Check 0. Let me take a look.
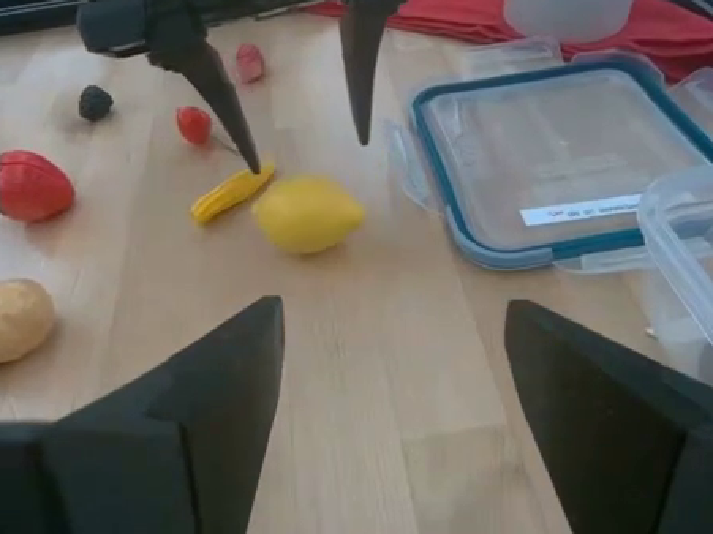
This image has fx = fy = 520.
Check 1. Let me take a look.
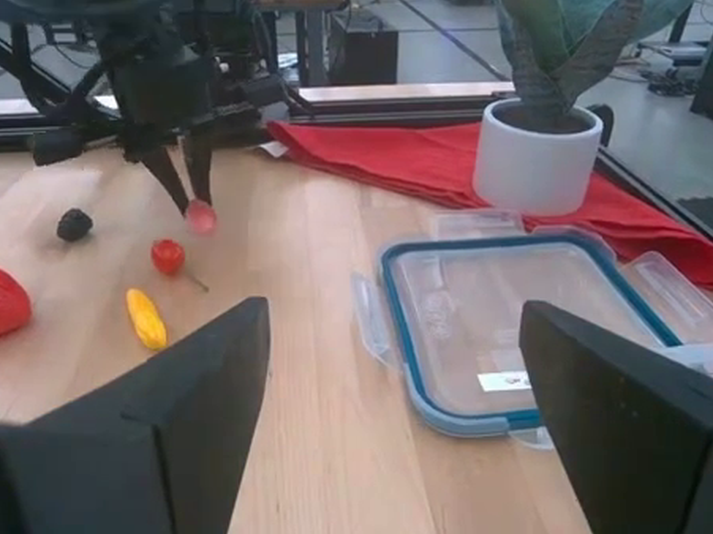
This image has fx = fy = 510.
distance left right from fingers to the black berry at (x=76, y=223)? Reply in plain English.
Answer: Best guess: 0.231 m to the left.
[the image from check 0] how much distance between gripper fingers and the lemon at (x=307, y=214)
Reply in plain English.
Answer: I estimate 0.170 m.
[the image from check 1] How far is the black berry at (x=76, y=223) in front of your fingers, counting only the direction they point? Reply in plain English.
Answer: Something like 0.300 m.
